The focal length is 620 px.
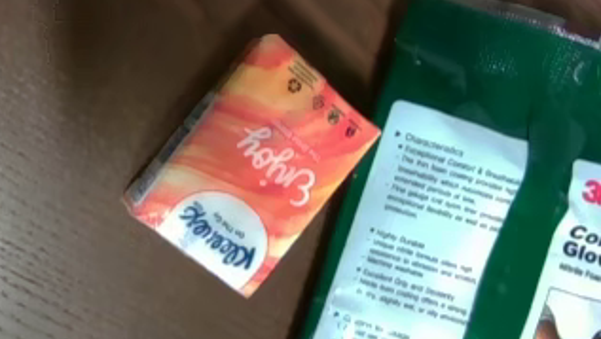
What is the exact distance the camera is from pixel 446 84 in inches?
9.18

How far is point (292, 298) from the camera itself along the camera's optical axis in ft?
0.812

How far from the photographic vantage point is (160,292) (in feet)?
0.747

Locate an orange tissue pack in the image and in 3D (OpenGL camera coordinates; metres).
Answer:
(253, 163), at (-0.016, 0.002, -0.202)

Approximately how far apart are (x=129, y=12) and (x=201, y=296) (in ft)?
0.358

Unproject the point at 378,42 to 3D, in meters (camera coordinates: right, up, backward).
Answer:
(0.028, 0.048, -0.242)

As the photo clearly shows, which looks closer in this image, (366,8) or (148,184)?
(148,184)

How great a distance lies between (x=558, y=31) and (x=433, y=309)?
4.36 inches

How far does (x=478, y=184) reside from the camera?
23.1 cm

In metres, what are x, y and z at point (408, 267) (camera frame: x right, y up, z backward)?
(0.037, -0.035, -0.232)

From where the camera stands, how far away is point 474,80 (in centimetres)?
23.5

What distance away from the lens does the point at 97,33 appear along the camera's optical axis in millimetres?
204

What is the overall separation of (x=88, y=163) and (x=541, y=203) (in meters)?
0.162

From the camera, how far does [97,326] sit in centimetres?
22.1

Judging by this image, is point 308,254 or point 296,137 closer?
point 296,137

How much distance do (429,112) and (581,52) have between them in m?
0.062

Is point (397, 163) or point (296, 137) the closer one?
point (296, 137)

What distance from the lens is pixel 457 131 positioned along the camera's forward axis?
229mm
